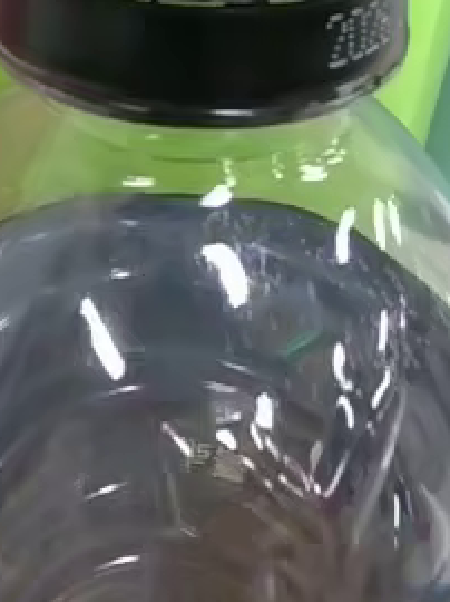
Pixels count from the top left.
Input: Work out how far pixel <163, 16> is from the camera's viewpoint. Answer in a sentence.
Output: The depth is 0.065 m.
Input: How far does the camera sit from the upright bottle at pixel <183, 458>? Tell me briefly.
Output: Depth: 0.077 m.
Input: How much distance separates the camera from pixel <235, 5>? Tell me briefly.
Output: 0.064 m, roughly.
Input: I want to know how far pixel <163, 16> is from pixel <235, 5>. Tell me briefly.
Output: Around 0.006 m, point to point.
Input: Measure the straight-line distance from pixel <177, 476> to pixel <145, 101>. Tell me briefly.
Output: Just about 0.032 m.
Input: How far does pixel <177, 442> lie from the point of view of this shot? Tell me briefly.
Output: Around 0.077 m.
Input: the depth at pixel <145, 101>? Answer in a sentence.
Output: I'd estimate 0.070 m.
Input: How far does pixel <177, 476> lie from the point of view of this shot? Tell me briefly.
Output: Somewhere near 0.077 m.
